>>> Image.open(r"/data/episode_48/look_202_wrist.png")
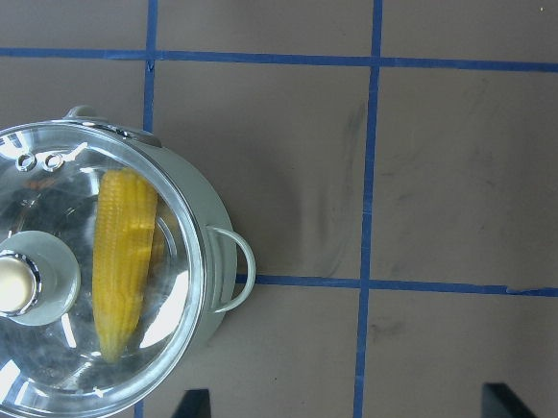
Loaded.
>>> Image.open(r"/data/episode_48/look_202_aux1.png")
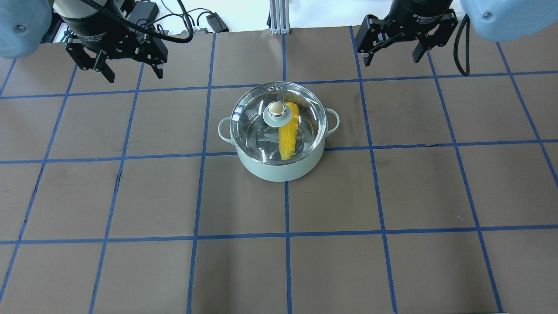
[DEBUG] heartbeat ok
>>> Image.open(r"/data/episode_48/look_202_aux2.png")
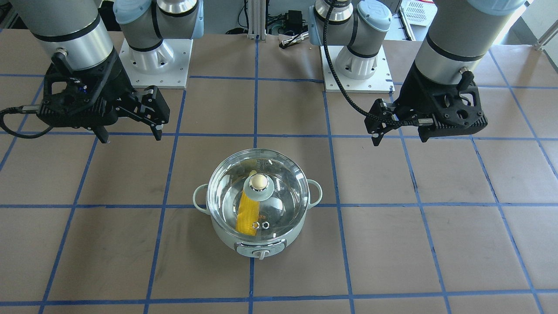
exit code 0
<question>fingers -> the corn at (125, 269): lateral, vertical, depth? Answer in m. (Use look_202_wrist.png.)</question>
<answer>0.176 to the left, 0.002 up, 0.236 forward</answer>
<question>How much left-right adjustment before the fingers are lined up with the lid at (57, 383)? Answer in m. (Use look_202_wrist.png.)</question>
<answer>0.235 to the left</answer>
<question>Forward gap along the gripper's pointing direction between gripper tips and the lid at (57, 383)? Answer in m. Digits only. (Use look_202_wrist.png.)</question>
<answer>0.222</answer>
